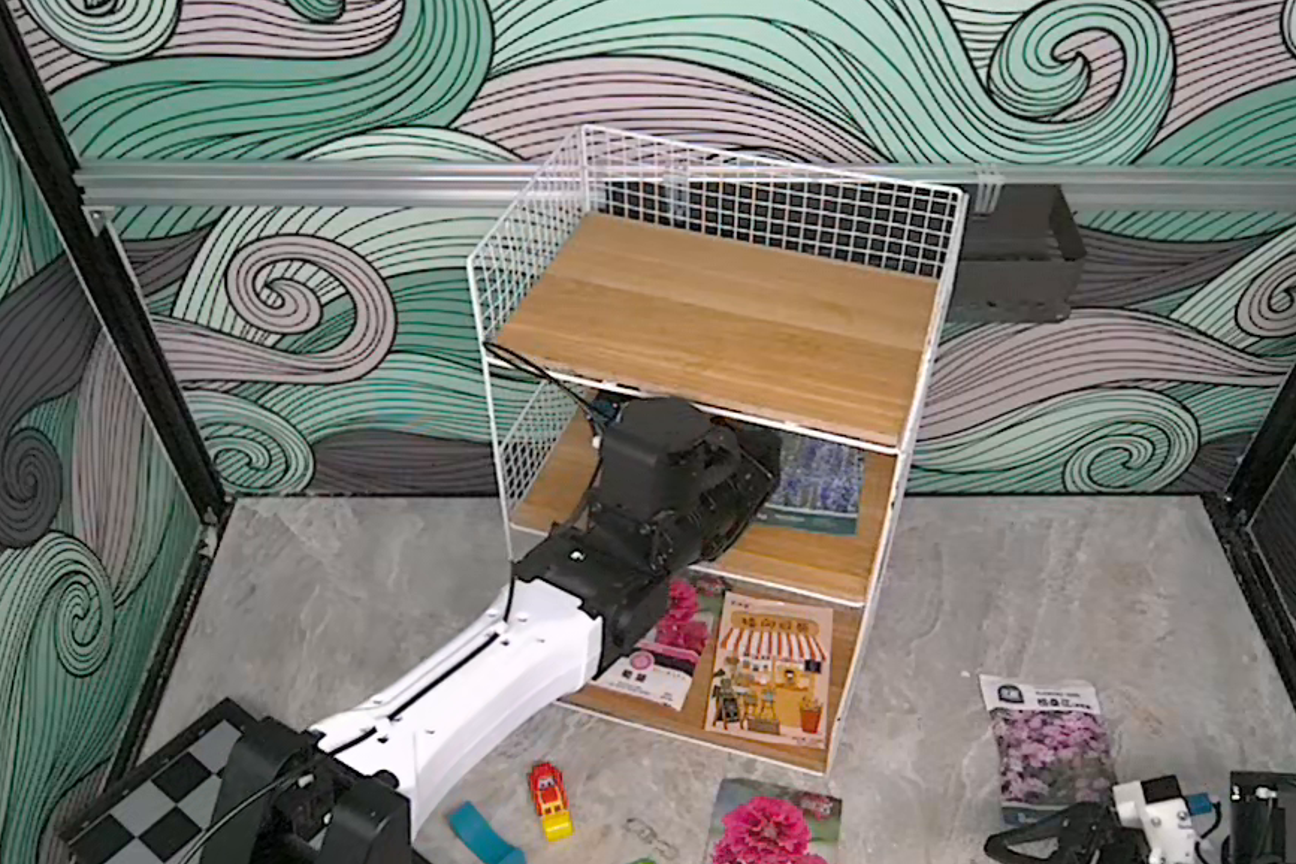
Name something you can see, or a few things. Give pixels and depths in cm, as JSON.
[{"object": "teal toy block", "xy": [464, 818], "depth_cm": 96.8}, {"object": "red yellow toy car", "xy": [547, 784], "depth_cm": 97.6}, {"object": "black box on rail", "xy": [1026, 254], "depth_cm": 97.3}]
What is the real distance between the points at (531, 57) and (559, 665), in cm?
57.2
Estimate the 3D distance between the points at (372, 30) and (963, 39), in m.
0.487
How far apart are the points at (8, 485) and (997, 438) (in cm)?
97.9
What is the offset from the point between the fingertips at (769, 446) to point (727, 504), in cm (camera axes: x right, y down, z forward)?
-3.8, 5.4, -10.1
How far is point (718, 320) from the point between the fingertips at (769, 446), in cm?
12.2
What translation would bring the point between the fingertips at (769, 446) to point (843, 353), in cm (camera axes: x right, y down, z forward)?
4.3, -5.0, -11.0
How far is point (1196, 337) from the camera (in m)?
1.122
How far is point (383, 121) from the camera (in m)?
0.954
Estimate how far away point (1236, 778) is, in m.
0.672
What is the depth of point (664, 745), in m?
1.034
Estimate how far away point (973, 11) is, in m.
0.872
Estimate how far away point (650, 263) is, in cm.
83.2
